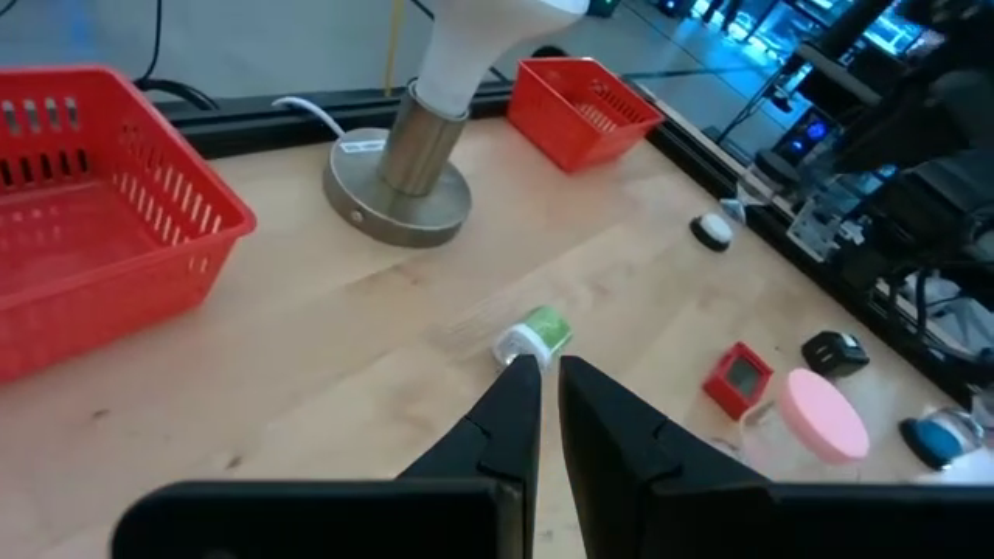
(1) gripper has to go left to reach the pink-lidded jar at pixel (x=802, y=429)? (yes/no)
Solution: no
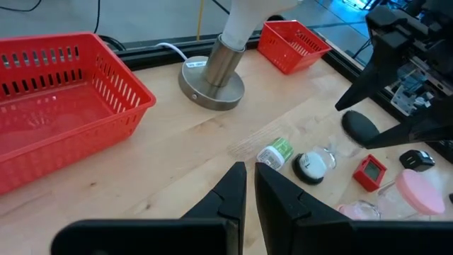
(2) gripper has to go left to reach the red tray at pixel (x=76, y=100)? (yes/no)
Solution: yes
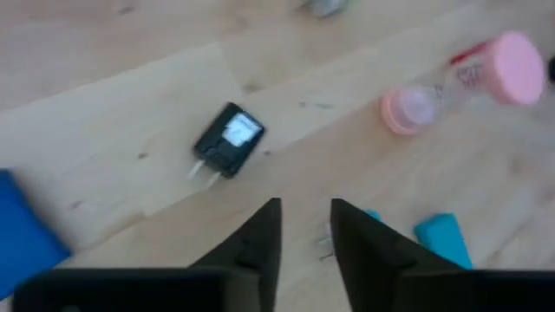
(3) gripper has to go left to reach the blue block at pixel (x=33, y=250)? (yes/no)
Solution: yes
